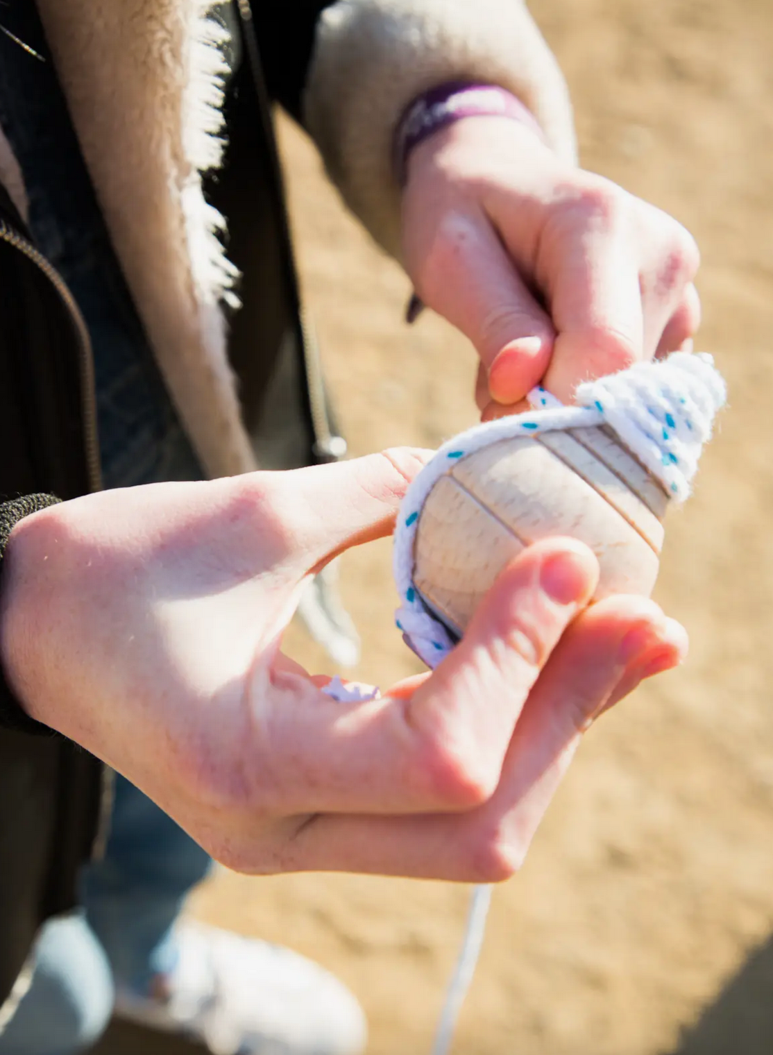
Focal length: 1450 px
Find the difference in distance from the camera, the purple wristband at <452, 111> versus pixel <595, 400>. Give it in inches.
about 3.8 inches
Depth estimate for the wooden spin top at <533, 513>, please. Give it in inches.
about 11.7 inches
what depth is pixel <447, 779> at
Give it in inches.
about 10.8 inches
